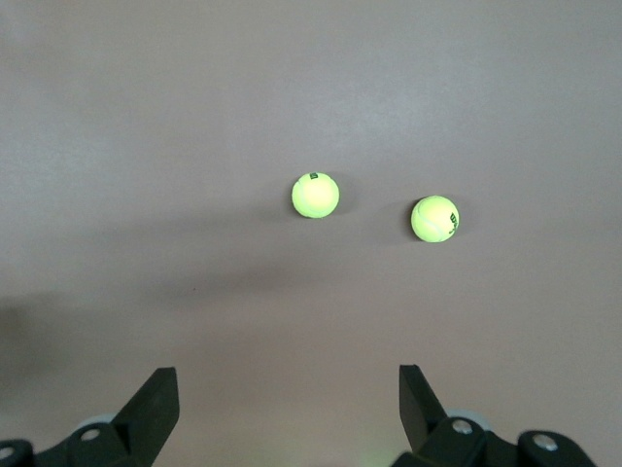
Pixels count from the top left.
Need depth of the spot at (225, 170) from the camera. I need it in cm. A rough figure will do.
Approximately 58 centimetres
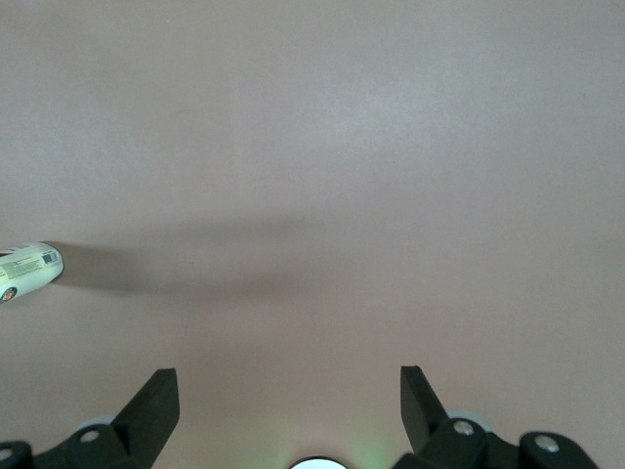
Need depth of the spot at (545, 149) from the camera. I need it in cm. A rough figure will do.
Approximately 58 centimetres
